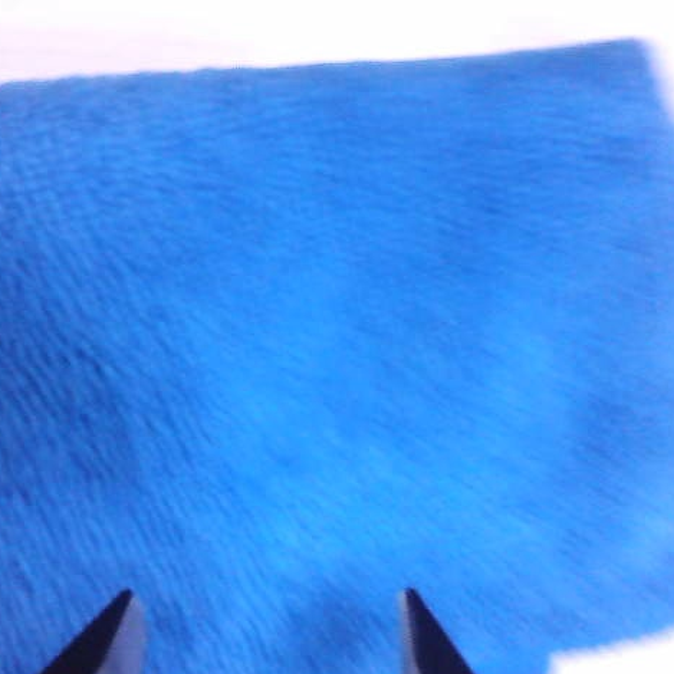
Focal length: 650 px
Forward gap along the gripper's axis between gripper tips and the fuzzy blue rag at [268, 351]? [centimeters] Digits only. 3.6
